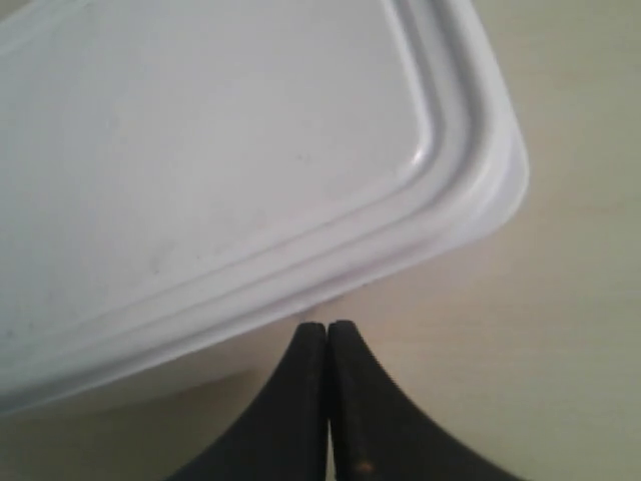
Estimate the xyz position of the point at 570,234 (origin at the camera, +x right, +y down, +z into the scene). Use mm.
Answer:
(71, 4, 141)

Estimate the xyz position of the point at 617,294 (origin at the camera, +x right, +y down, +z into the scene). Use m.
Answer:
(0.079, 0.019, 0.131)

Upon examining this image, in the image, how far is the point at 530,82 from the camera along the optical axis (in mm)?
162

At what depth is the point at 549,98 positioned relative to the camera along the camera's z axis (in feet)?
0.517

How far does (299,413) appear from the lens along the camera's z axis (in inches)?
3.07

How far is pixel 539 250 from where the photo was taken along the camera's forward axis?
143 mm

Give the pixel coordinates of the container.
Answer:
(250,149)

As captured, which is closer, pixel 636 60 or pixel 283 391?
pixel 283 391

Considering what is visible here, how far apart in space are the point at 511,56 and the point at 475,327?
0.092 metres

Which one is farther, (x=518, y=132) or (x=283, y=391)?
(x=518, y=132)

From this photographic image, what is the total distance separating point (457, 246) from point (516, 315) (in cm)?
2.5

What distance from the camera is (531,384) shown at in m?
0.132

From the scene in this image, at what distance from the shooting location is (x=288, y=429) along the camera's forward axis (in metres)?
0.073

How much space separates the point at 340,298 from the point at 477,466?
0.099 meters

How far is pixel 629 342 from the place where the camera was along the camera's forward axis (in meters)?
0.127

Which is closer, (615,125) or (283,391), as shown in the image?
(283,391)

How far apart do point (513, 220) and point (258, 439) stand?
0.350 feet

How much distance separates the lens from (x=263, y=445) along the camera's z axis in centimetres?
6.9
